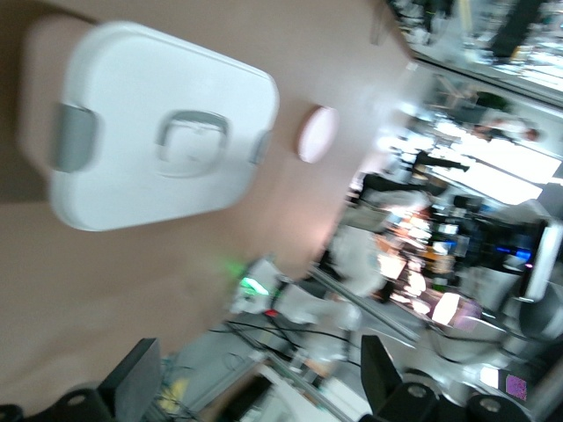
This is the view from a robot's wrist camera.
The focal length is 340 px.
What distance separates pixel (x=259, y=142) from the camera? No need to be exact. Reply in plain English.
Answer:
The range from the camera to pixel (x=259, y=142) is 58 cm.
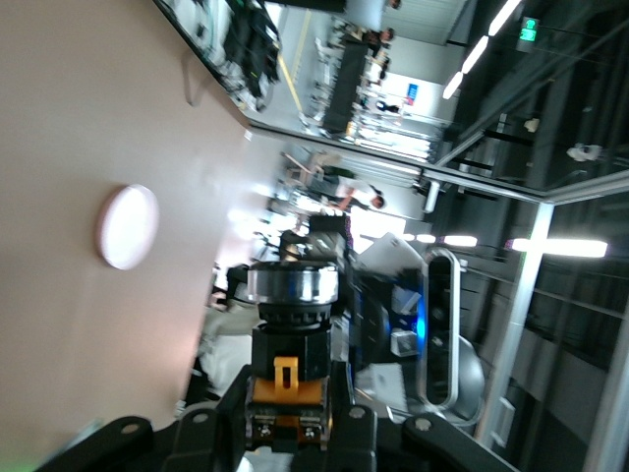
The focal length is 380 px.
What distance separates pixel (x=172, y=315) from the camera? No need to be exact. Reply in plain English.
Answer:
The range from the camera to pixel (x=172, y=315) is 123 cm.
